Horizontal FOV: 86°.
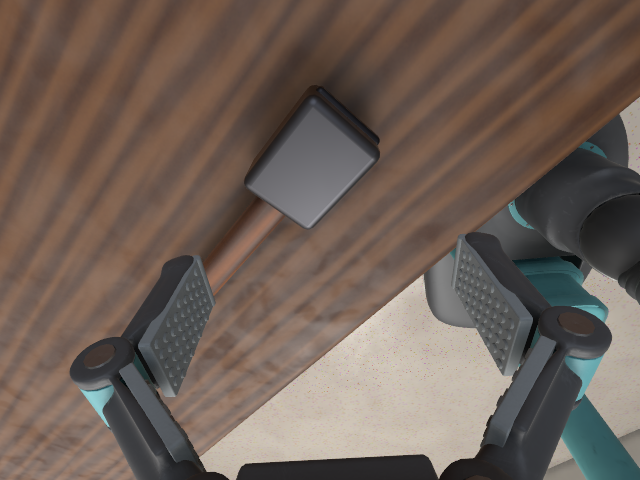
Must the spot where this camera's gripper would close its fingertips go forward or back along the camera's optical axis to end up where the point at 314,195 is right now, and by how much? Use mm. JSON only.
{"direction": "forward", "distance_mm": 79}

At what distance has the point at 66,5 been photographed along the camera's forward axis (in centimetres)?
19.6

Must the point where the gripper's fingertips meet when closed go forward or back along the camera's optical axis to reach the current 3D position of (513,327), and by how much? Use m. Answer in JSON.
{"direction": "back", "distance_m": 0.043}

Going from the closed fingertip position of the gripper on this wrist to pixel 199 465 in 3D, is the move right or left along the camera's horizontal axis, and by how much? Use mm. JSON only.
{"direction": "left", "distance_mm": 31}

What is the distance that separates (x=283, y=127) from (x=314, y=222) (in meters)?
0.063

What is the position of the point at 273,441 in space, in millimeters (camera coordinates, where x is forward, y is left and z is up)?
(1861, 252, -1090)

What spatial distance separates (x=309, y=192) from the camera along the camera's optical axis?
0.701ft

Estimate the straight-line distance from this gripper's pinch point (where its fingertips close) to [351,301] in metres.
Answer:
0.186

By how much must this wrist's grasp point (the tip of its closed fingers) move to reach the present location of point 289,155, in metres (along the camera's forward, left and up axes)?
(0.065, 0.021, 0.061)

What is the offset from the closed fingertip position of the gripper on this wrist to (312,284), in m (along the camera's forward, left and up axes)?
(0.168, 0.010, -0.028)

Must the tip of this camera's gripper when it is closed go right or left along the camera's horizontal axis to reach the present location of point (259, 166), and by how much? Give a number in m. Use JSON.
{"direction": "left", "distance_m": 0.040}

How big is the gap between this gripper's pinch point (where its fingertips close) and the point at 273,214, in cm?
11.1

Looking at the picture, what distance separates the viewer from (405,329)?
142.9 centimetres

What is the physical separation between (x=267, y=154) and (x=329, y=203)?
48mm

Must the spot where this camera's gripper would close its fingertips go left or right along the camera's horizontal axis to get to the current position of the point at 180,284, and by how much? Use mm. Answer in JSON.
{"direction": "left", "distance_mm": 51}

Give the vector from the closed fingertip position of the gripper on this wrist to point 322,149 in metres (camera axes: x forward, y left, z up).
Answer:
(0.062, 0.002, 0.064)

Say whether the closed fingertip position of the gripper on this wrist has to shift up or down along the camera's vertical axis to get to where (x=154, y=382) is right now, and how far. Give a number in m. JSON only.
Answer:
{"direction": "down", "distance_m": 0.033}

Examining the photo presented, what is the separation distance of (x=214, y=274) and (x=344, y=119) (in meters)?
0.153

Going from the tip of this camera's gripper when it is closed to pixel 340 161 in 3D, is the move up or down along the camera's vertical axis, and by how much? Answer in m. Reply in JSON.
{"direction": "up", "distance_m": 0.058}

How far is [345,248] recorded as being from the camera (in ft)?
0.933
